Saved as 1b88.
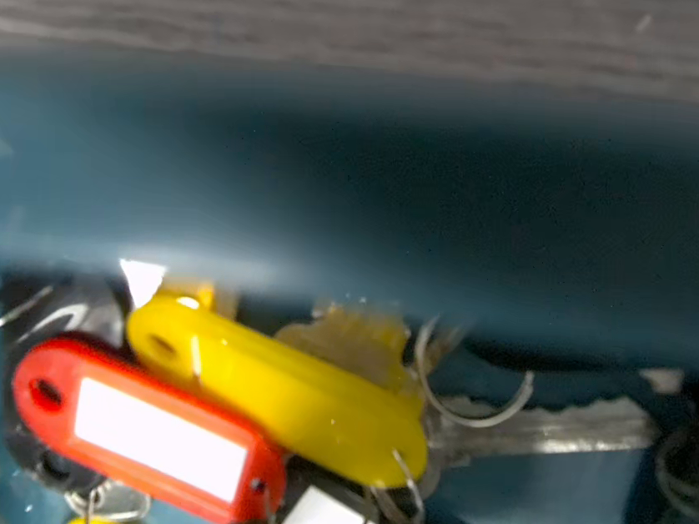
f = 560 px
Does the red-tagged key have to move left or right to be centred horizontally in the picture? right
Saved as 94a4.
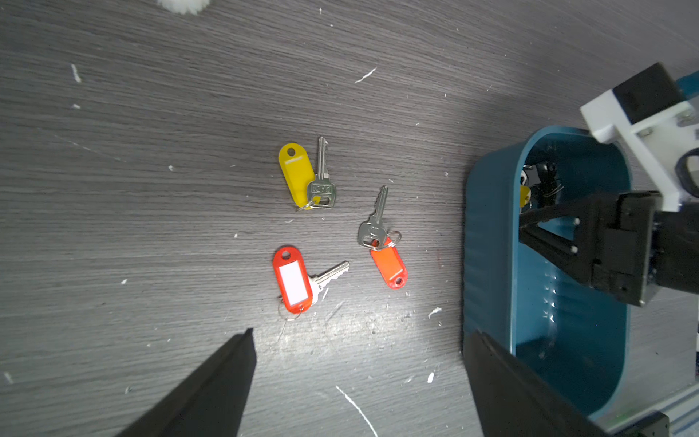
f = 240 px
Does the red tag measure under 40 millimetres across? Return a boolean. true
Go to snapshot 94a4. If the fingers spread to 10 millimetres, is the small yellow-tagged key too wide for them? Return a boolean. true
